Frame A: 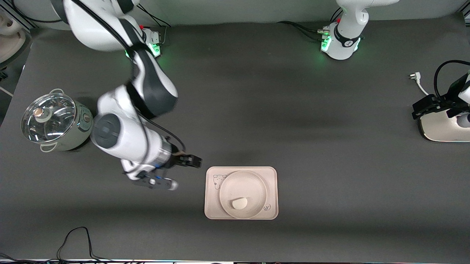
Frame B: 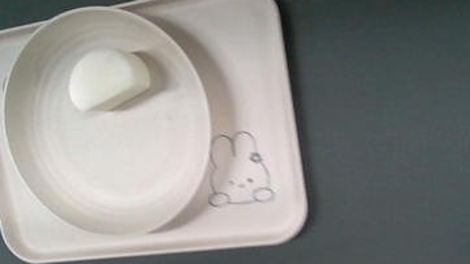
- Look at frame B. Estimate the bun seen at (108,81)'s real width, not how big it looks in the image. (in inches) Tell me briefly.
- The bun seen at (108,81) is approximately 2.4in in width.
